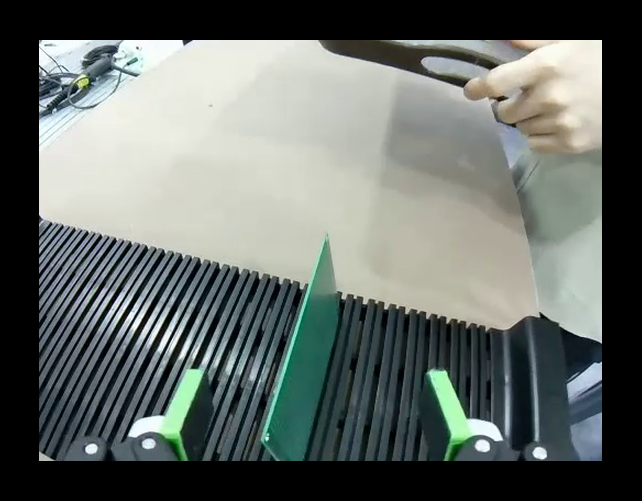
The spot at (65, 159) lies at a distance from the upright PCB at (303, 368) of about 0.41 m.
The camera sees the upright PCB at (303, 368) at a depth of 0.19 m.
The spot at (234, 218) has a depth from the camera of 0.35 m.
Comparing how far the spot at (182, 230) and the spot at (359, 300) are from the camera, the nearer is the spot at (359, 300).
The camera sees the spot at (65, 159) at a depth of 0.40 m.
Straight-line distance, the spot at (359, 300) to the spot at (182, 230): 0.17 m.
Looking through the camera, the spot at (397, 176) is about 0.42 m away.
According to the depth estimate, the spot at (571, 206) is 0.38 m from the camera.
